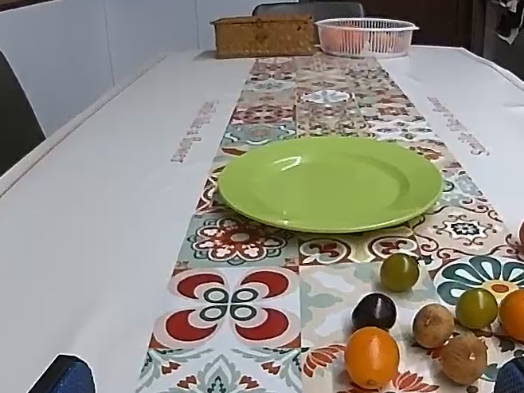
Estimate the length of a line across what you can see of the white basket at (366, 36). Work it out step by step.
Real size: about 23.5 cm
Opposite edges: (318, 37), (412, 37)
Size in the image = 412 - 318 = 94 px
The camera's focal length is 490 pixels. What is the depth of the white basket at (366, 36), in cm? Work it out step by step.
Distance from the camera = focal length * real size / size in the image = 490 * 23.5 / 94 = 122.5 cm
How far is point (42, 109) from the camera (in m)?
1.437
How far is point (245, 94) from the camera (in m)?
0.844
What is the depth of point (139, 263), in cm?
38.5
